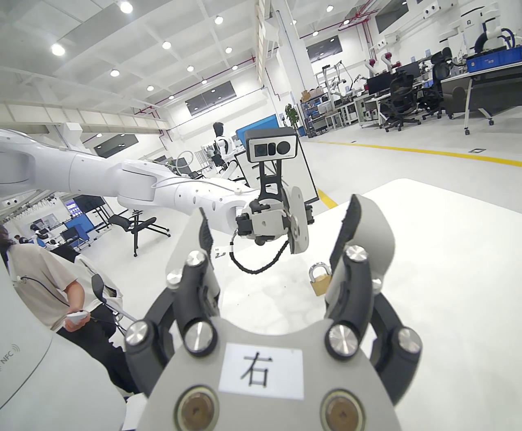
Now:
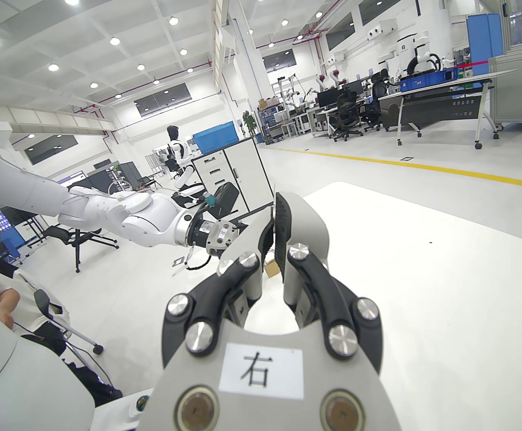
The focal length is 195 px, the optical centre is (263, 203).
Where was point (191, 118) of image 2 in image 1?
[236, 115]
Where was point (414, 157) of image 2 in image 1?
[486, 149]
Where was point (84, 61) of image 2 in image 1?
[139, 66]
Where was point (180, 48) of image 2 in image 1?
[225, 47]
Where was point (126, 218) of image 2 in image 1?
moved
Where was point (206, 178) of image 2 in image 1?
[248, 173]
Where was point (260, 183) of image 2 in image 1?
[303, 178]
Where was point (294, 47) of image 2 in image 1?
[340, 34]
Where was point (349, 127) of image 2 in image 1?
[404, 115]
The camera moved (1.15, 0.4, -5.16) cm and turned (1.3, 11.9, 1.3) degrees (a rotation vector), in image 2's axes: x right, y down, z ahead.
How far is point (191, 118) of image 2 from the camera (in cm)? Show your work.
Match in image 1: (236, 115)
Lens distortion: small
Without the rotation = (236, 115) rotated by (-1.3, -11.9, -1.3) degrees = (191, 117)
Shift in y = 117 − 118 = -1 px, too small to triangulate
Depth ≈ 694.2 cm
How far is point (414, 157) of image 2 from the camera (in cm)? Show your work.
Match in image 1: (486, 149)
Lens distortion: too large to triangulate
Depth ≈ 242.9 cm
